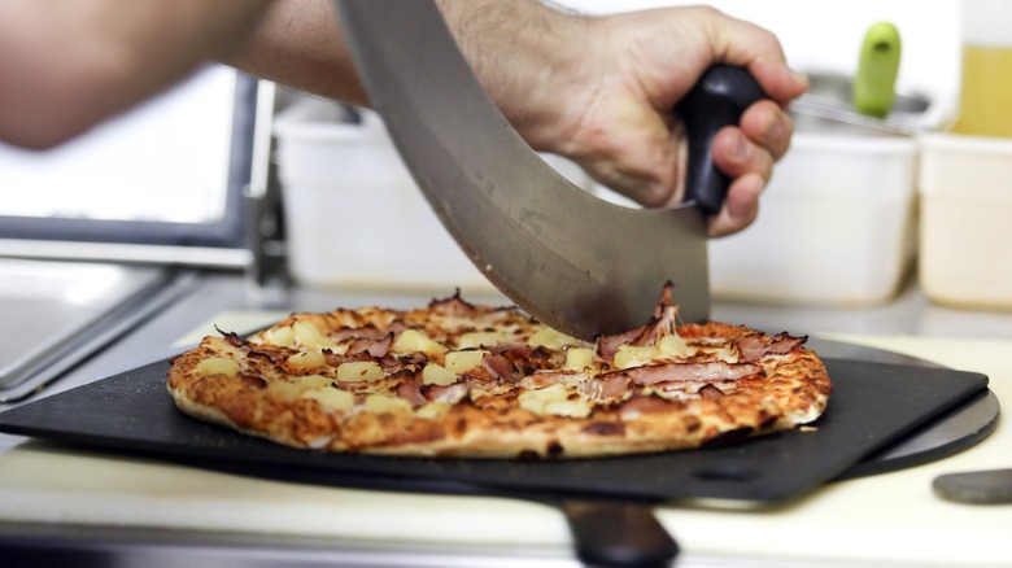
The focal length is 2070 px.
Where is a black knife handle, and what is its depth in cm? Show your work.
Position in the image: (706, 123)
Edges: (697, 206), (727, 65)
Apparent size = sqrt((727 - 697)^2 + (206 - 65)^2) = 144 px
Physical size ≈ 8.4 cm
Distance from the camera = focal length * physical size / apparent size = 2070 * 8.4 / 144 = 120.8 cm
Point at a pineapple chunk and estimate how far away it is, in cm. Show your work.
Position in the image: (554, 402)
Edges: (518, 397), (593, 409)
Apparent size = sqrt((593 - 518)^2 + (409 - 397)^2) = 76 px
Physical size ≈ 3.6 cm
Distance from the camera = focal length * physical size / apparent size = 2070 * 3.6 / 76 = 98.1 cm
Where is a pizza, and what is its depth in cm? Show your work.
Position in the image: (500, 385)
Edges: (168, 380), (827, 385)
Apparent size = sqrt((827 - 168)^2 + (385 - 380)^2) = 659 px
Physical size ≈ 32.2 cm
Distance from the camera = focal length * physical size / apparent size = 2070 * 32.2 / 659 = 101.1 cm
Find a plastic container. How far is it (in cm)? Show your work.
Position in the image: (362, 208)
Edges: (274, 130), (487, 291)
Apparent size = sqrt((487 - 274)^2 + (291 - 130)^2) = 267 px
Physical size ≈ 17.7 cm
Distance from the camera = focal length * physical size / apparent size = 2070 * 17.7 / 267 = 137.2 cm
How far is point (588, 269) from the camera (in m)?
1.080
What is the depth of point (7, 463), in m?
0.972
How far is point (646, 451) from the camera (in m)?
0.963
